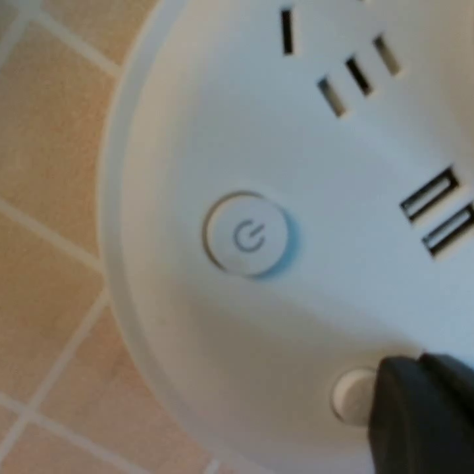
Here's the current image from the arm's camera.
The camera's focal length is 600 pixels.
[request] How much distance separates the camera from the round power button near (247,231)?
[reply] 11.1 centimeters
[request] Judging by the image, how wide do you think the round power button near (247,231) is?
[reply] 1.6 centimeters
